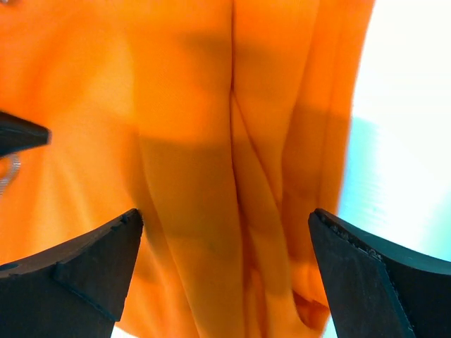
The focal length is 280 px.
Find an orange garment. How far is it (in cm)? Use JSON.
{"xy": [198, 113], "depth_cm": 13.2}
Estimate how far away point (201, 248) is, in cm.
13.9
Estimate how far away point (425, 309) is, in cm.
6.2
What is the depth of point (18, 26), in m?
0.158
